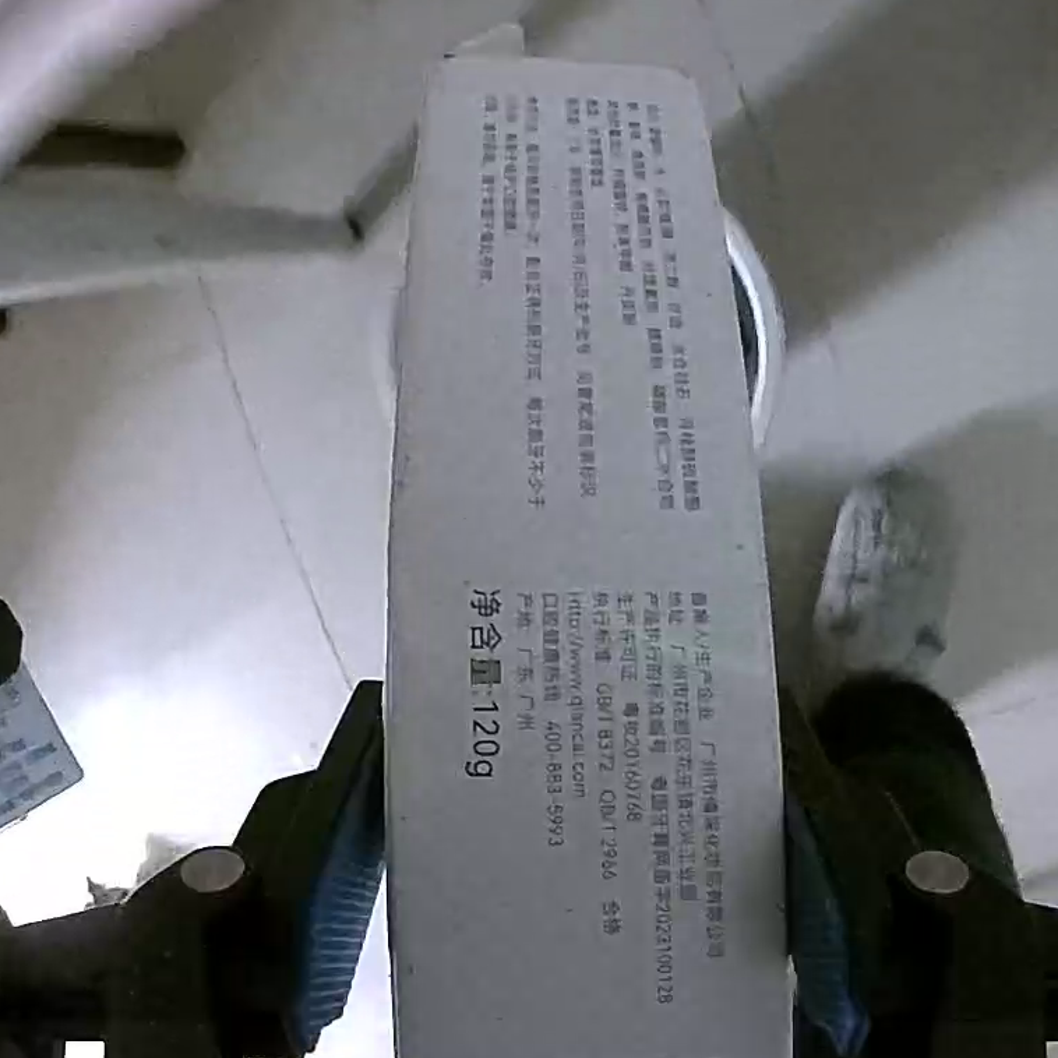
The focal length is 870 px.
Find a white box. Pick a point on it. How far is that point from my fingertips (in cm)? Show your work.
Where the fingertips would meet: at (583, 722), depth ≈ 12.9 cm
White box: at (585, 596), depth ≈ 9.8 cm
Ahead = object depth - fingertip depth = 9.8 - 12.9 = -3.1 cm
Right of the fingertips ≈ 0.0 cm
Down from the fingertips ≈ -2.4 cm
Distance = √(ahead² + right² + down²) = √((-3.1)² + 0.0² + (-2.4)²) = 3.9 cm
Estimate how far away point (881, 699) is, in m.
0.671
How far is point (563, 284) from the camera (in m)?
0.110
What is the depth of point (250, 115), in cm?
83.3
